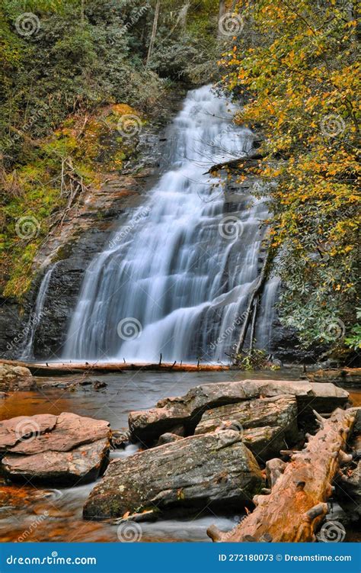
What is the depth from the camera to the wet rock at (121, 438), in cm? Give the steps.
Opposite edges: (120, 429), (120, 448)
Real size across the view: about 24.3 cm
Size in pixels = 448 - 429 = 19 px
Focal length: about 440 px
Distance = focal length * real size / size in pixels = 440 * 24.3 / 19 = 562.7 cm
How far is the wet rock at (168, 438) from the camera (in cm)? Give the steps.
Opposite edges: (156, 444), (183, 437)
Real size across the view: about 31.5 cm
Size in pixels = sqrt((183 - 156)^2 + (444 - 437)^2) = 28 px
Distance = focal length * real size / size in pixels = 440 * 31.5 / 28 = 495.0 cm
